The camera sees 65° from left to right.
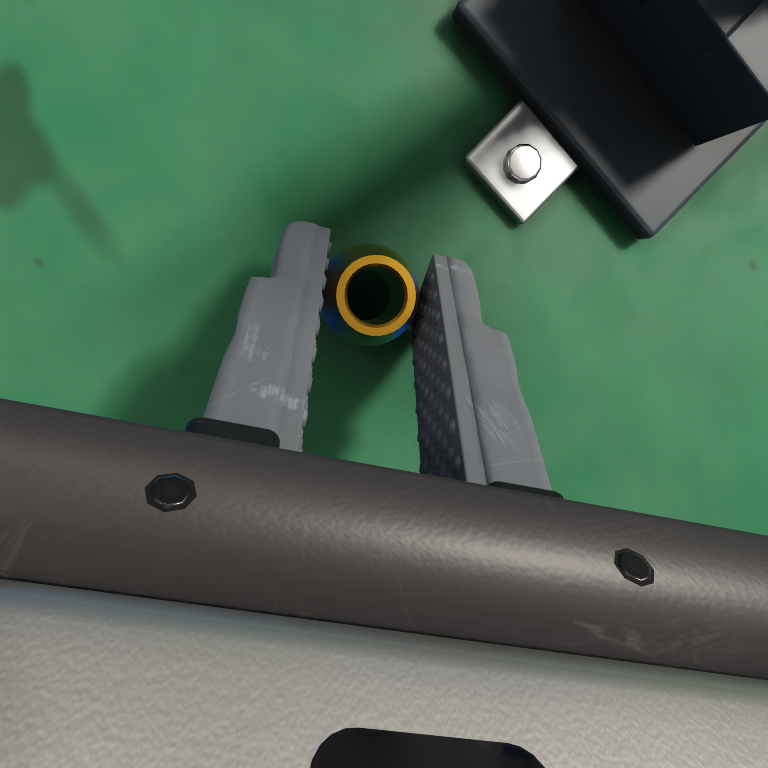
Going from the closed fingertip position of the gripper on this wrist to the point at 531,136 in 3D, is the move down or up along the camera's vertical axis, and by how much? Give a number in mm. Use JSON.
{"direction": "up", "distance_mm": 39}

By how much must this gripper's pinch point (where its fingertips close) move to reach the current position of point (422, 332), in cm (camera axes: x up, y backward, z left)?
(-1.5, 1.2, -1.2)

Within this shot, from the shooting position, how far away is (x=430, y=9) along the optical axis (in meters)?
0.16

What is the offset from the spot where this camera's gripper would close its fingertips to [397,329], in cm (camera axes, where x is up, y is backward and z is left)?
(-1.5, 1.3, -0.6)

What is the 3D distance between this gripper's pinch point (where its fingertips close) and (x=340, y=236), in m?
0.02

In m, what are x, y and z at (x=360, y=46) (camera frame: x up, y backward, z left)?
(0.087, -0.155, 0.006)

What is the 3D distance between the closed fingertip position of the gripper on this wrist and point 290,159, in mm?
39

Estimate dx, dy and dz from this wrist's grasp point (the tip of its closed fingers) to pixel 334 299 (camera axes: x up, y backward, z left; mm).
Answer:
(-8, 15, 8)

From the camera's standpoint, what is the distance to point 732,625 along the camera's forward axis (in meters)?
0.07

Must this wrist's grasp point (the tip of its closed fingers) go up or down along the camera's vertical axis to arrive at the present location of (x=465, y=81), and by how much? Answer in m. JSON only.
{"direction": "up", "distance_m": 0.053}

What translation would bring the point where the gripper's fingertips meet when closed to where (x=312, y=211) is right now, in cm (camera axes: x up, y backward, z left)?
(1.9, -0.9, 1.6)

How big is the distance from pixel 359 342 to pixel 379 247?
0.02 metres

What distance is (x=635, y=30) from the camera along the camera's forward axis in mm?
146

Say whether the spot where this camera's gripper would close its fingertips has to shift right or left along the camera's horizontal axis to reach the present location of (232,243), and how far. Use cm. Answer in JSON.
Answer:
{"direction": "left", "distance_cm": 3.7}

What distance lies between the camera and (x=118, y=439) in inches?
2.44

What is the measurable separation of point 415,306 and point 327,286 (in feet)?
0.07

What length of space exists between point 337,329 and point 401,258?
2.3cm

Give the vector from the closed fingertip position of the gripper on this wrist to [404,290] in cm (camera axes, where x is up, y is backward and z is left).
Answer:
(-0.6, 1.4, -0.7)

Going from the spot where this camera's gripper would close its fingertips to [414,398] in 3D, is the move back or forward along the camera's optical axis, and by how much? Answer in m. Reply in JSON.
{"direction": "forward", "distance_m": 0.021}

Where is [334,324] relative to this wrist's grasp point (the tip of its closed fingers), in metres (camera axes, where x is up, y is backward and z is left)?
(-0.013, 0.007, 0.009)
